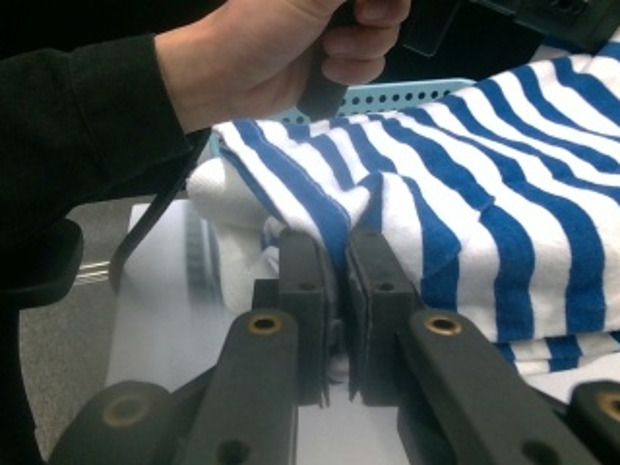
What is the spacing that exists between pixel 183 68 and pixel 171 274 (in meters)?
0.178

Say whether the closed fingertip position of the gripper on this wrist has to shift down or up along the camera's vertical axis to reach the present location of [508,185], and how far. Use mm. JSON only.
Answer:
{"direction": "up", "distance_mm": 22}

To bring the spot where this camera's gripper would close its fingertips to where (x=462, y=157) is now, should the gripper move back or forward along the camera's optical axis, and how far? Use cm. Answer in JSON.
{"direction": "forward", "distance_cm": 4.0}

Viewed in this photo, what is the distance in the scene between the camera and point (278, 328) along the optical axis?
6.9cm

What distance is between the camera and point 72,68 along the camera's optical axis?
21.0 centimetres

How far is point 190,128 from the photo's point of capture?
0.239 meters

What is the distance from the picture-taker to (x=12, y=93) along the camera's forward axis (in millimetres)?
208

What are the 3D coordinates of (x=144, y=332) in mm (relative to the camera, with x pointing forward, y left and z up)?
(294, 118, -71)

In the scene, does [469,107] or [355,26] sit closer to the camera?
[469,107]

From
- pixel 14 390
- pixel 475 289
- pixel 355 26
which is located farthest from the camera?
pixel 14 390

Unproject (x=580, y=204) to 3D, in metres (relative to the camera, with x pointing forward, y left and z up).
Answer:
(0.118, -0.074, 0.008)

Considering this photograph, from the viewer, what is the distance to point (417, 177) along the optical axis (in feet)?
0.473

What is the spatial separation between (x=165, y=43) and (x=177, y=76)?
0.058 feet

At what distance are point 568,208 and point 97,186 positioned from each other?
22.6 cm

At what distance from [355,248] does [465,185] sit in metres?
0.064

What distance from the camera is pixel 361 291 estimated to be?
0.265 ft

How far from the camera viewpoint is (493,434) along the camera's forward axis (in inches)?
1.92

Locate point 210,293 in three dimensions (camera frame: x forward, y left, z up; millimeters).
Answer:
(321, 77, -47)

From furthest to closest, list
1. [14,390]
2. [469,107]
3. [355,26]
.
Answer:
[14,390] > [355,26] > [469,107]

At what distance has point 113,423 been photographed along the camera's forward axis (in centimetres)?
5.2

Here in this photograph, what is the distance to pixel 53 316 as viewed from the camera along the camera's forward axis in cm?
116.9

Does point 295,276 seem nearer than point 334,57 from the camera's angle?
Yes

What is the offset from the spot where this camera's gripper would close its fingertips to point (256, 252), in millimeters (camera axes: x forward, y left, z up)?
(34, 22, -1)

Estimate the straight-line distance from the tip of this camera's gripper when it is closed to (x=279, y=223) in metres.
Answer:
0.014

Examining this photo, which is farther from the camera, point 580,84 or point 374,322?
point 580,84

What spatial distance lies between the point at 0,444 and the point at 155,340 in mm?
221

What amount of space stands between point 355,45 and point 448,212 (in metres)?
0.128
